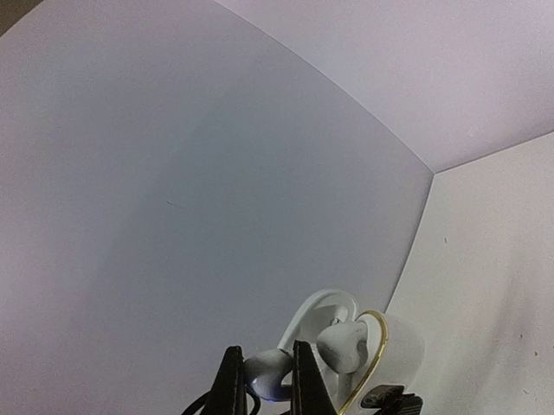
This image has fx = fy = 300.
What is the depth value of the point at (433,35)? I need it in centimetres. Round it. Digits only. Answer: 38
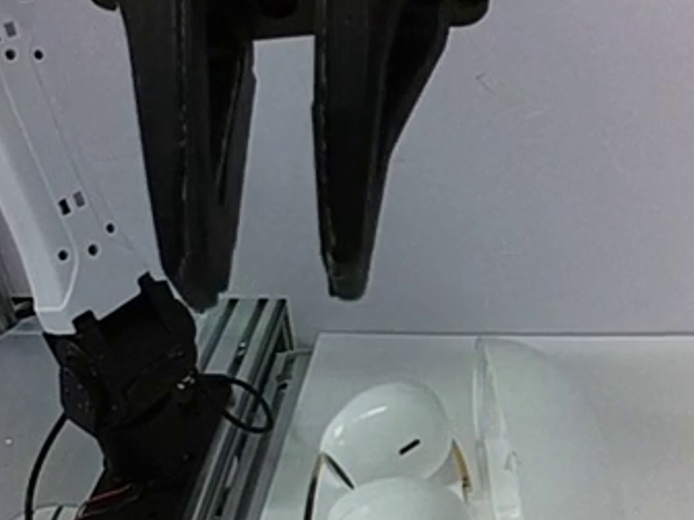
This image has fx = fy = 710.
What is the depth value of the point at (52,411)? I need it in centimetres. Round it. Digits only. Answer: 57
